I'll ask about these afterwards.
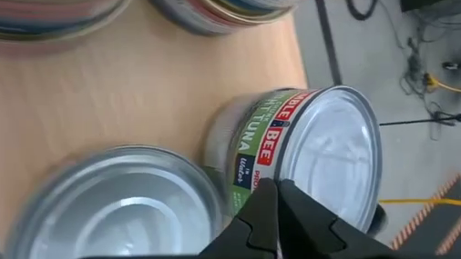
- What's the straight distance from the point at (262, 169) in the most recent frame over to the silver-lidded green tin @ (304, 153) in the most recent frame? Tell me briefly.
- They're about 0.020 m apart.
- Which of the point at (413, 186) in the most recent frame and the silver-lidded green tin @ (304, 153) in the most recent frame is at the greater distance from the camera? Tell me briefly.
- That's the point at (413, 186) in the most recent frame.
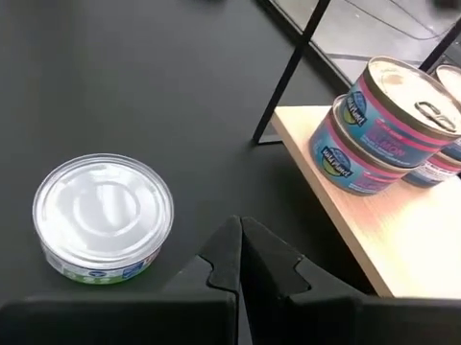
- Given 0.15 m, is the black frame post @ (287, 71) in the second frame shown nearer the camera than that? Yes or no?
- no
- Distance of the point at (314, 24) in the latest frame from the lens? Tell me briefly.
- Around 0.250 m.
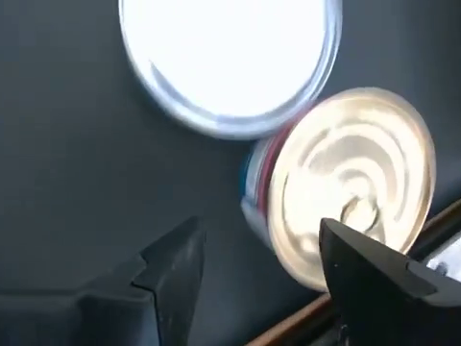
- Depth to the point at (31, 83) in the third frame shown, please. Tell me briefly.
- Around 0.125 m.
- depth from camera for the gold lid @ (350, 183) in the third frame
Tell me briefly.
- 0.131 m, roughly.
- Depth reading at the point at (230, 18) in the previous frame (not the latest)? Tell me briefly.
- That's 0.506 m.
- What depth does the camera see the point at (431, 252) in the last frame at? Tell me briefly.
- Depth: 0.182 m.
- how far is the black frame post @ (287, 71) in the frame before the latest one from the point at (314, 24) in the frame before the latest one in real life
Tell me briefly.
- 0.043 m or so.
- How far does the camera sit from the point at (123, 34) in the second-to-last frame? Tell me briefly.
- Estimated at 0.377 m.
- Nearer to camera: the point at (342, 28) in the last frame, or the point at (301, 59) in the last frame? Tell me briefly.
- The nearer one is the point at (301, 59) in the last frame.
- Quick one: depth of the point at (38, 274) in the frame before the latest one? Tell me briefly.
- About 0.186 m.
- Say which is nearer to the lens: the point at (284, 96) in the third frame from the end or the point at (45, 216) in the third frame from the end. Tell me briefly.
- Going with the point at (45, 216) in the third frame from the end.
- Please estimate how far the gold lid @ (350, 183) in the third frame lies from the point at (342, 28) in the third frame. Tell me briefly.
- I get 0.088 m.
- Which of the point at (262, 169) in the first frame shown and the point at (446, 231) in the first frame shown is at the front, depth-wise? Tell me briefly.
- The point at (262, 169) in the first frame shown is closer to the camera.
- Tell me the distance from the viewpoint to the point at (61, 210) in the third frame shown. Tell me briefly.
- It's roughly 0.136 m from the lens.
